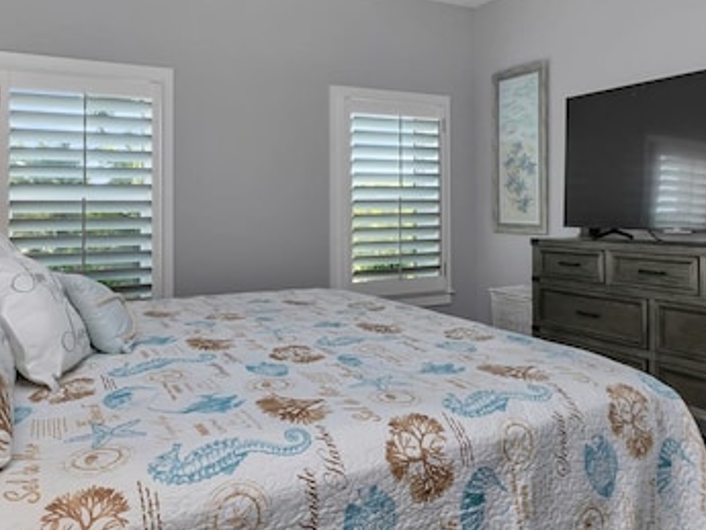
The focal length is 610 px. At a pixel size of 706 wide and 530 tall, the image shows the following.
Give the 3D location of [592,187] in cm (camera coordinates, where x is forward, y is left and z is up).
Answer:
(371, -140, 46)

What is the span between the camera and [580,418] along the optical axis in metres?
1.40

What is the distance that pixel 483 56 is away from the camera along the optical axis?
4.72m

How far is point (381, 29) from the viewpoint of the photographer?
4.35m

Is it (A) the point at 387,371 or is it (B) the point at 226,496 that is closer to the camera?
(B) the point at 226,496

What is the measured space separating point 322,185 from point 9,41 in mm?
2023

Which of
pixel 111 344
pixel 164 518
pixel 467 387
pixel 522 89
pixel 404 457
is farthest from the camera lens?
pixel 522 89

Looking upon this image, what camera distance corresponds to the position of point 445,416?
1317mm

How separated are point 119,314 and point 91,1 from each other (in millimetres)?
2268

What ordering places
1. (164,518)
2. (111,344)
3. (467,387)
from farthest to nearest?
(111,344)
(467,387)
(164,518)

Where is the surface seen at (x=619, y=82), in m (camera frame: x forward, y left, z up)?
(3.80, -1.60, 1.10)

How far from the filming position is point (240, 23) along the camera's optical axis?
383cm

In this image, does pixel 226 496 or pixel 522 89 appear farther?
pixel 522 89

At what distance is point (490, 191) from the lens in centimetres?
471

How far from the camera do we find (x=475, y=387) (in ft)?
4.88

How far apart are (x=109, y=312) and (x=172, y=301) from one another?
0.93 meters

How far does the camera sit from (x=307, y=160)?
4.08 metres

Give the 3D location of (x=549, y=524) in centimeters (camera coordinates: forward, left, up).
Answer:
(134, -41, -55)

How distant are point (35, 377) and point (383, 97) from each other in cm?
337

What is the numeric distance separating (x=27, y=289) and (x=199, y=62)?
2485mm

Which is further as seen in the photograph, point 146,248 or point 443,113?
point 443,113

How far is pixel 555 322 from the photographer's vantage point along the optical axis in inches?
148

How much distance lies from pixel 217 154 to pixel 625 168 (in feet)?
7.83
